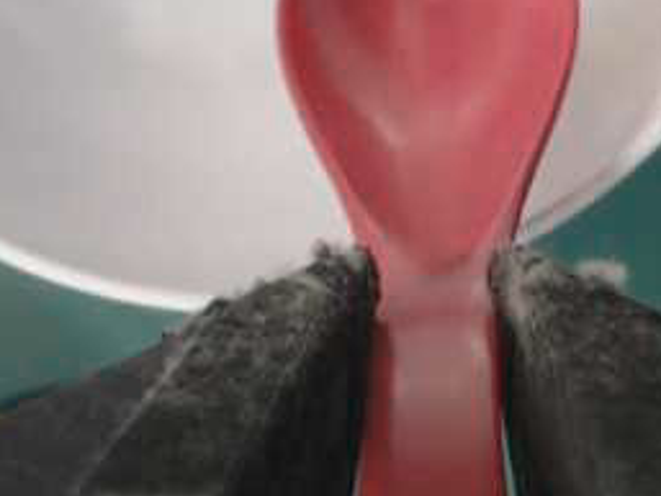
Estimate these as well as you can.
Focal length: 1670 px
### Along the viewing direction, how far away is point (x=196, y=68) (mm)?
248 mm

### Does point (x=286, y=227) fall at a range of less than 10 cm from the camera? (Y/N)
N

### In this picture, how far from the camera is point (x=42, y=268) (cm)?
21.3 cm

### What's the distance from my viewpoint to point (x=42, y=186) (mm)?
221 mm

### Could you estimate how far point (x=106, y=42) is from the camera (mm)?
249 mm

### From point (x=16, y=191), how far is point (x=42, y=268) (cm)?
1.3 cm

